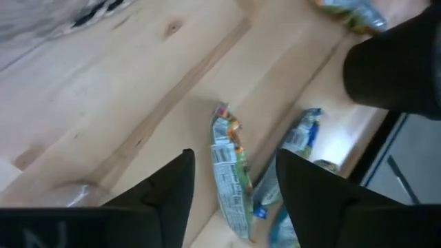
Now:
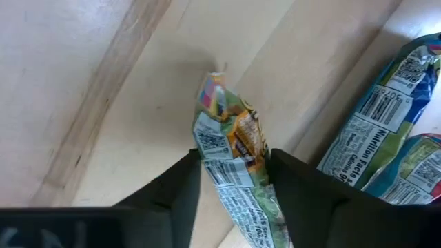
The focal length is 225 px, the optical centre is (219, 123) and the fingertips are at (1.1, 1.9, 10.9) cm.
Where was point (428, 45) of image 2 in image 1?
[312, 112]
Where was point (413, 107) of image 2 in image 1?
[309, 139]
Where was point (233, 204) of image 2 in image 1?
[222, 180]
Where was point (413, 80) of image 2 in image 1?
[308, 126]
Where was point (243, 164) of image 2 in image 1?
[233, 148]
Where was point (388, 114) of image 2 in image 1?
[299, 142]
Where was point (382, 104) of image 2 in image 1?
[296, 137]
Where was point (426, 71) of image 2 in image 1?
[313, 123]
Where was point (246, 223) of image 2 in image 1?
[228, 195]
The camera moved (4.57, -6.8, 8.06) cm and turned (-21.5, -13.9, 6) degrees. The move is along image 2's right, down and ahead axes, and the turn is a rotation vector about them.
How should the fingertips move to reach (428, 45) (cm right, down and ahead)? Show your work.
Match in image 1: (312, 112)
Lens distortion: small
Corrected for the turn = (312, 112) rotated by (21.5, 13.9, -6) degrees = (394, -5)
Shift in y = -5 - 45 = -50 px
Pixels from centre = -5 - 123 = -128 px
Depth = (focal length * move down - pixels from centre * move ahead) / shift = (225 * (-6.8) - (-128) * 8.06) / (-50) = (-1530 - (-1031.68)) / (-50) = -498.32 / (-50) = 10.0 cm
Right of the camera = (x - centre x) * depth / focal length = (428 - 219) * 10.0 / 225 = 9.3 cm
Down from the camera = (y - centre y) * depth / focal length = (45 - 123) * 10.0 / 225 = -3.5 cm
Offset = (right, down, depth) - fingertips = (9.3, -3.5, 10.0) - (1.1, 1.9, 10.9) = (8.2, -5.4, -0.9) cm
Between the fingers? no
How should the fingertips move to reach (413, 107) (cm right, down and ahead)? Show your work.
Match in image 1: (309, 139)
Lens distortion: small
Corrected for the turn = (309, 139) rotated by (21.5, 13.9, -6) degrees = (386, 33)
Shift in y = 33 - 107 = -74 px
Pixels from centre = 33 - 123 = -90 px
Depth = (focal length * move down - pixels from centre * move ahead) / shift = (225 * (-6.8) - (-90) * 8.06) / (-74) = (-1530 - (-725.4)) / (-74) = -804.6 / (-74) = 10.9 cm
Right of the camera = (x - centre x) * depth / focal length = (413 - 219) * 10.9 / 225 = 9.4 cm
Down from the camera = (y - centre y) * depth / focal length = (107 - 123) * 10.9 / 225 = -0.8 cm
Offset = (right, down, depth) - fingertips = (9.4, -0.8, 10.9) - (1.1, 1.9, 10.9) = (8.3, -2.7, 0.0) cm
Between the fingers? no
